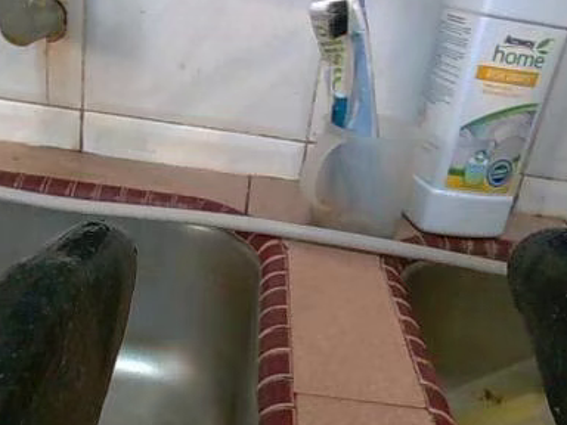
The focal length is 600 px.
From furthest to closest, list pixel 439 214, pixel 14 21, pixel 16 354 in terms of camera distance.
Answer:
1. pixel 439 214
2. pixel 14 21
3. pixel 16 354

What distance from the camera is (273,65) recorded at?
491mm

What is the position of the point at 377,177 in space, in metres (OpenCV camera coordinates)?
(0.065, -0.024, 0.411)

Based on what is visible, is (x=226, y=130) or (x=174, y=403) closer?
(x=174, y=403)

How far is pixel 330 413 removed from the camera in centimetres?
26.7

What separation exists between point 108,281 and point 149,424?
0.398 m

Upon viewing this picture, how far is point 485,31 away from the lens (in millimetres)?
403

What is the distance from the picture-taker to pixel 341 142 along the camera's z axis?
402 millimetres

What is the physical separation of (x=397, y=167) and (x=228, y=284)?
0.478ft

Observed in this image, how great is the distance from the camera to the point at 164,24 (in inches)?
18.72

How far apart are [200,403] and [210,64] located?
0.273 metres

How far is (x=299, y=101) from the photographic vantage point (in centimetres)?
50.4

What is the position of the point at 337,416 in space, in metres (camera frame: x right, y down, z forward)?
(0.024, 0.092, 0.266)

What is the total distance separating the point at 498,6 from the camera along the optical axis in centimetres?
39.7

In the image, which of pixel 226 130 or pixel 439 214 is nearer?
pixel 439 214

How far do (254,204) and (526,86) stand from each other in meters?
0.218

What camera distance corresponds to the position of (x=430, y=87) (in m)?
0.458
